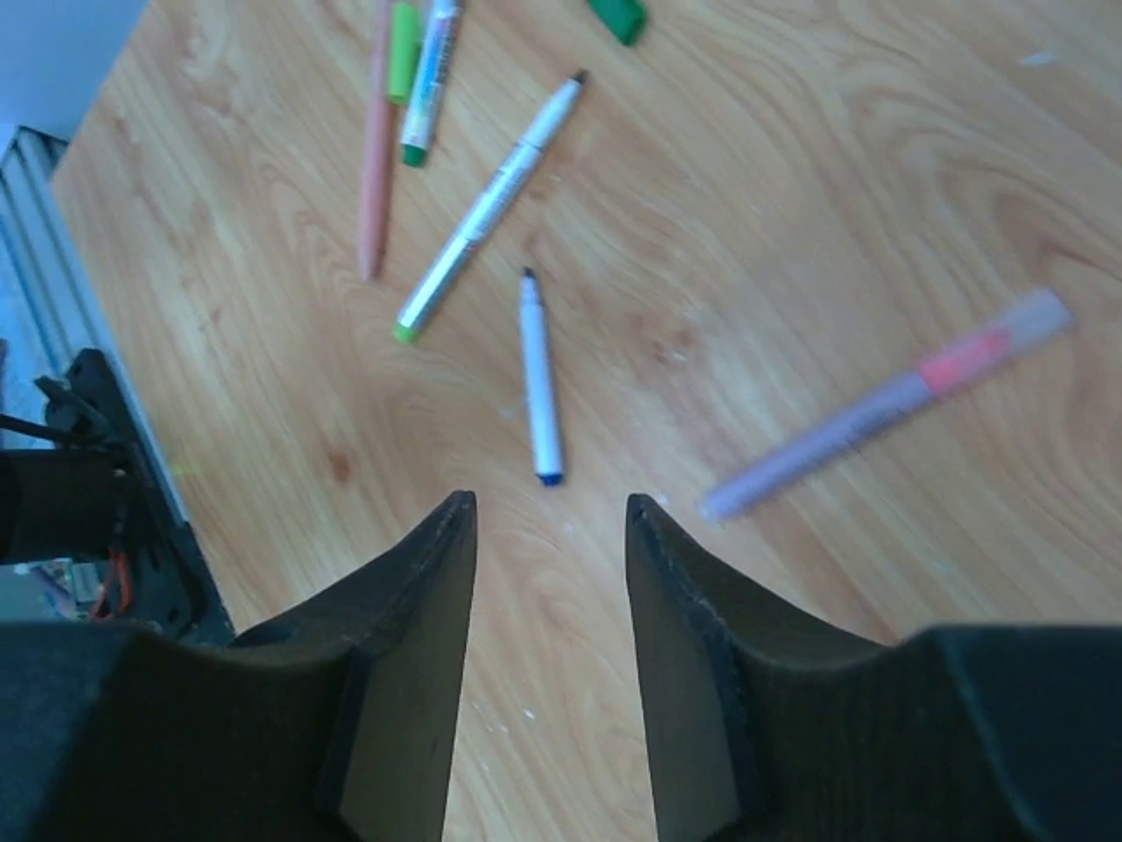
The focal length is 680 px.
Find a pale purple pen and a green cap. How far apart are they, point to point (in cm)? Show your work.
Pale purple pen: at (1029, 323), depth ≈ 18.8 cm
Green cap: at (398, 57), depth ≈ 30.5 cm
Difference in the image plane ≈ 24.4 cm
Depth difference = 30.5 - 18.8 = 11.7 cm
Straight-line distance = √(difference in the image plane² + depth difference²) = √(24.4² + 11.7²) = 27.1 cm
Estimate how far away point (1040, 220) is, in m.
0.19
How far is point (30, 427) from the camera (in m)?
0.40
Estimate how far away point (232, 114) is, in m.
0.38
